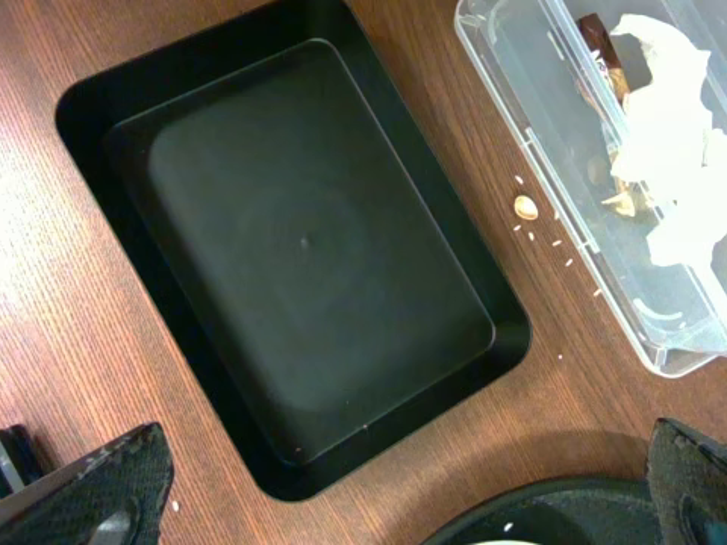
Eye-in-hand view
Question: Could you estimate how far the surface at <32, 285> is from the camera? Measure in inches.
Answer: Around 12.6 inches

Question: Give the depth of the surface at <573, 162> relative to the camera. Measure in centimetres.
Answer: Around 35.4 centimetres

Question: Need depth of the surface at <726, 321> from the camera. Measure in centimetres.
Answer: Around 24.5 centimetres

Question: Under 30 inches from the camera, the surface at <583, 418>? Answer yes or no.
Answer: Yes

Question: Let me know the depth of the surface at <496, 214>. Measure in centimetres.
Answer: Around 35.0 centimetres

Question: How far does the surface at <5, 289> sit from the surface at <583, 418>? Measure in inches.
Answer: Around 15.2 inches

